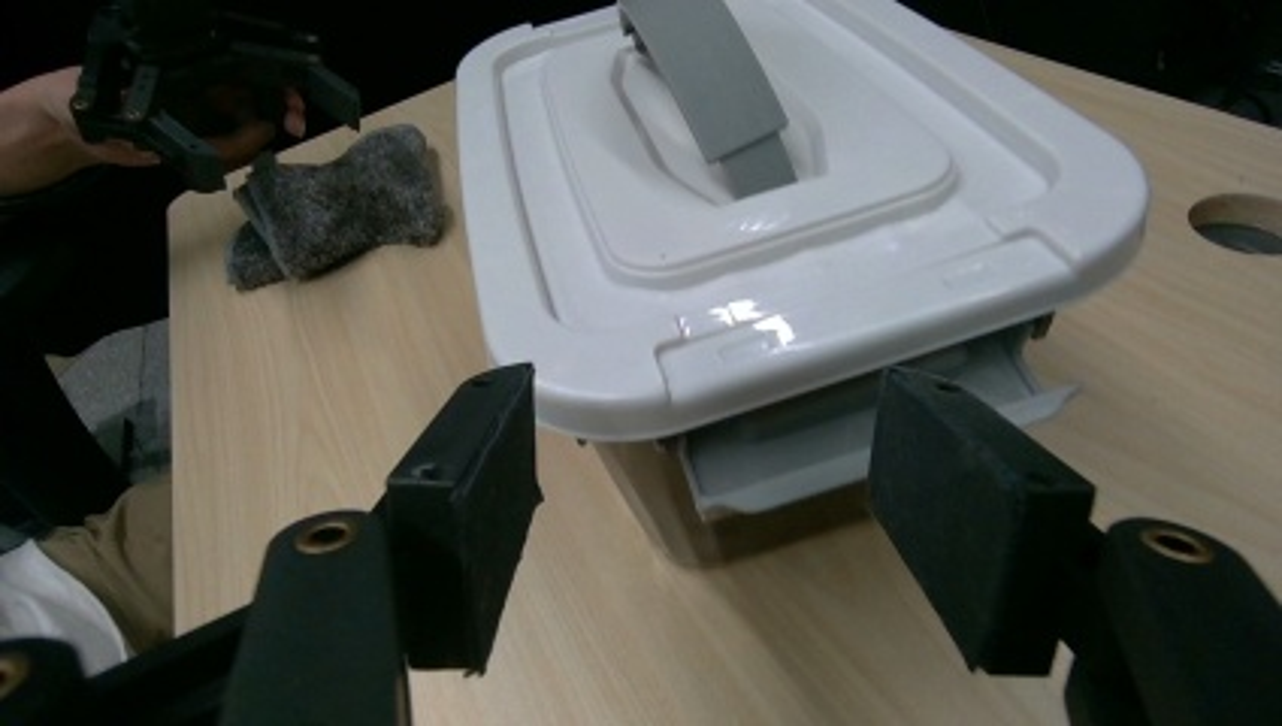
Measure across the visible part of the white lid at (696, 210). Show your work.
Actual size ≈ 17.8 cm
Opposite edges: (471, 257), (1096, 127)
Size in pixels = √((1096 − 471)² + (257 − 127)²) = 638 px
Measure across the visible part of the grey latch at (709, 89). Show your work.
Actual size ≈ 3.0 cm
Opposite edges: (680, 108), (757, 59)
Size in pixels = √((757 − 680)² + (108 − 59)²) = 91 px
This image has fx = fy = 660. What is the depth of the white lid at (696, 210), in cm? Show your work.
Distance = focal length × actual size / size in pixels = 660 × 17.8 / 638 = 18.4 cm
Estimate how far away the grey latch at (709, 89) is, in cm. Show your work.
Distance = focal length × actual size / size in pixels = 660 × 3.0 / 91 = 21.8 cm
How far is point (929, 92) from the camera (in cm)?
21.7
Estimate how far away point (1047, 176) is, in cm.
17.7
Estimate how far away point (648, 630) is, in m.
0.24
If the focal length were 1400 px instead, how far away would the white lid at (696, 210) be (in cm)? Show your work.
Distance = focal length × actual size / size in pixels = 1400 × 17.8 / 638 = 39.1 cm
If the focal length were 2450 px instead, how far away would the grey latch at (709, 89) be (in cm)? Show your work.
Distance = focal length × actual size / size in pixels = 2450 × 3.0 / 91 = 80.8 cm
